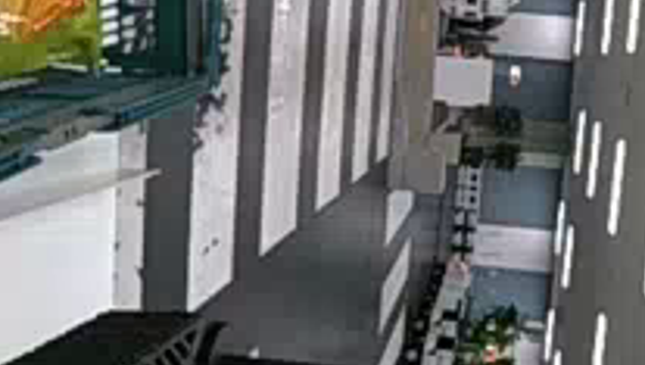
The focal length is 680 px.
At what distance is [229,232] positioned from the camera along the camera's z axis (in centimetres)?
302.5

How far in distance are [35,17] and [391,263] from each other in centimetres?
714.2

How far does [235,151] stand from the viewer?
9.704 ft

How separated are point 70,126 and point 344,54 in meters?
4.272

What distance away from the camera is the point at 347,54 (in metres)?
4.604

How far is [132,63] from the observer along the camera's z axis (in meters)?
0.501

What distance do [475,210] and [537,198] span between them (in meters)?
1.419

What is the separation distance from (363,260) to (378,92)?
4.719ft

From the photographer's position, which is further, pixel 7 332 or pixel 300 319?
pixel 300 319

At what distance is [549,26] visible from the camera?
1320.9 centimetres

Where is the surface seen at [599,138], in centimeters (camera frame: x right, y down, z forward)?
(425.2, -64.8, 984.5)

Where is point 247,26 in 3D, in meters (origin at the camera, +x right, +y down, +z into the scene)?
(-0.306, -0.663, 2.922)

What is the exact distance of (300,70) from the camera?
3.661m

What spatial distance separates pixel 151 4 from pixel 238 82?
8.016 feet

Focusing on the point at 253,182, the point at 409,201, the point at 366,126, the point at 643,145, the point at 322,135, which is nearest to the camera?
the point at 253,182

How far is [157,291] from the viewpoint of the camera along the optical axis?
8.187ft

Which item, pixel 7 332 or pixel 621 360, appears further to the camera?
pixel 621 360

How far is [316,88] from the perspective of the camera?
13.108ft

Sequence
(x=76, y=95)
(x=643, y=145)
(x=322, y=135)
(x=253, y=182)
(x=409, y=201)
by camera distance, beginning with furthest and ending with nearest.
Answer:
(x=409, y=201) → (x=643, y=145) → (x=322, y=135) → (x=253, y=182) → (x=76, y=95)

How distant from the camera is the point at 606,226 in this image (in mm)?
8560

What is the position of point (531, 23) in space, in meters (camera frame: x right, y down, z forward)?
(4.305, -3.294, 13.331)

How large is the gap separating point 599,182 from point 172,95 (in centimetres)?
995.6

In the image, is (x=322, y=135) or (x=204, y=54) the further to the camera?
(x=322, y=135)
